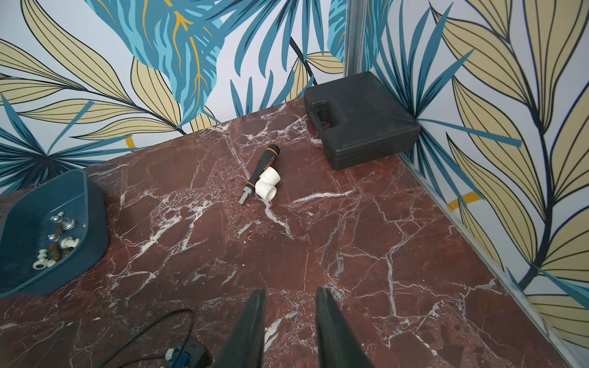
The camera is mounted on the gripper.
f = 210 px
Report the distance the black case at x=367, y=128 lies ahead of the fingertips along the gripper's heading. (Unit: centimetres)
36.9
left or right of the gripper, the white elbow fitting at x=264, y=185?
left
Is the black-handled screwdriver at x=268, y=156 inside 30 centimetres of the manipulator's finger tips? Answer yes or no.
No
Exercise: find the lateral displacement from the fingertips to the black case at x=367, y=128. (Unit: centimetres)
right 15.9
